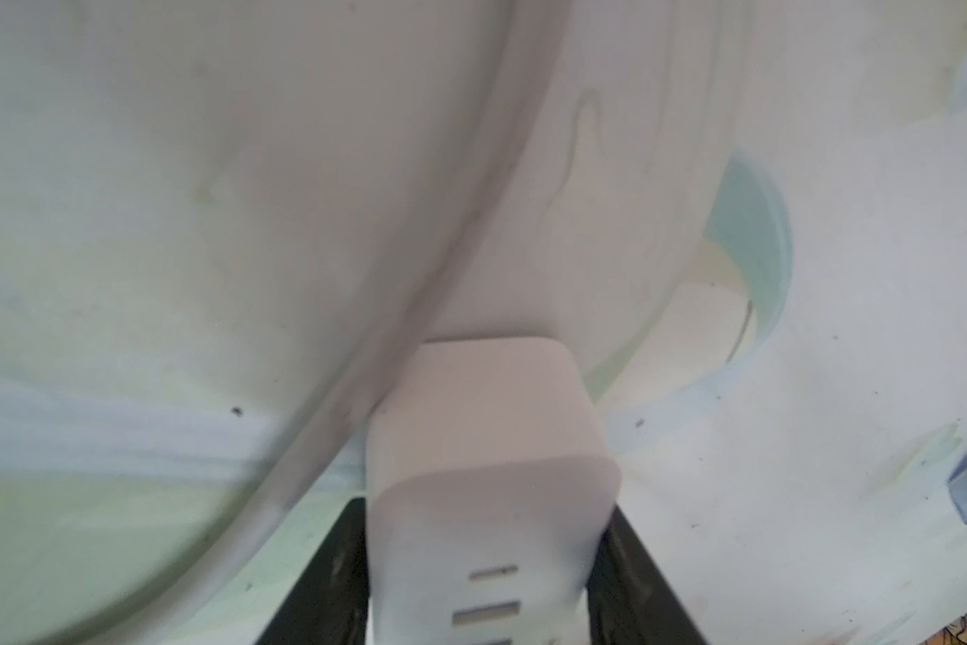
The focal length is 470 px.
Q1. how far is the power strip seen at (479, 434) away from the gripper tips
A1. 34 mm

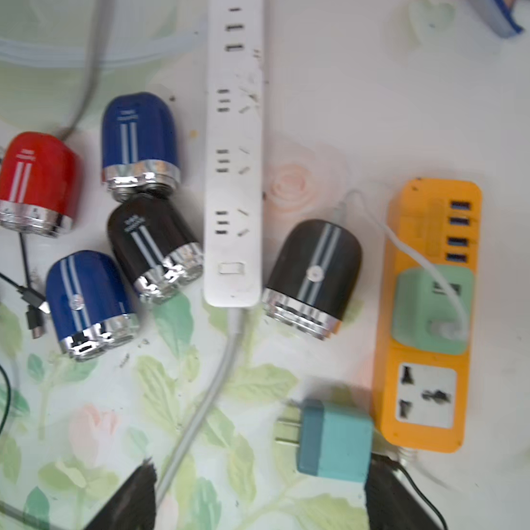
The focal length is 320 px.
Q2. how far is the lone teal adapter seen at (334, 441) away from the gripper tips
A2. 127 mm

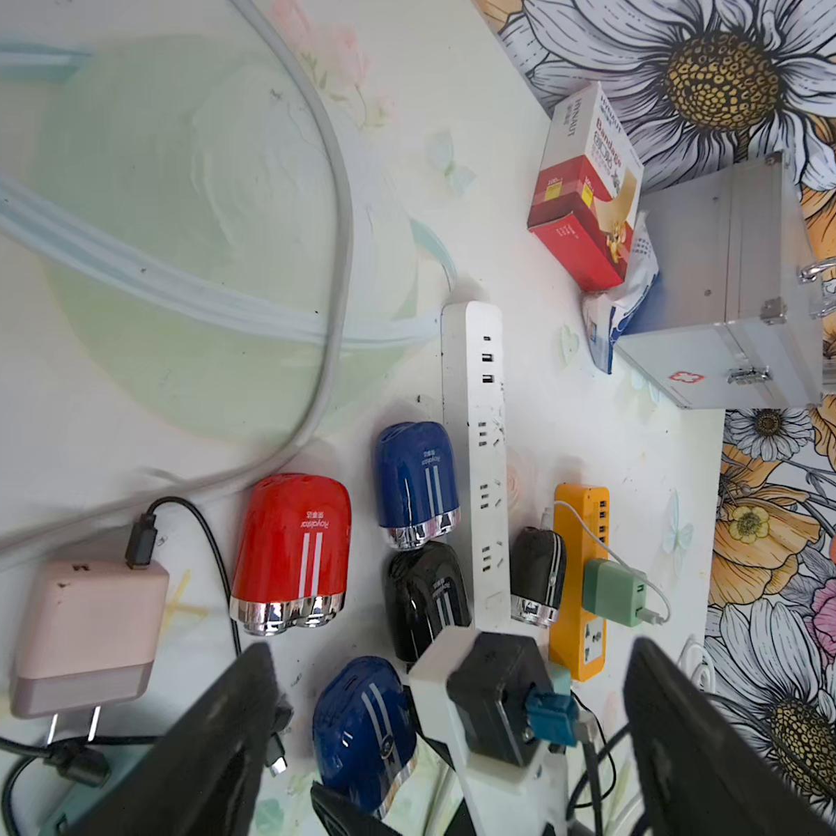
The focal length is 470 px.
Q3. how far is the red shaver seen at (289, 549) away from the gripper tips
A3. 146 mm

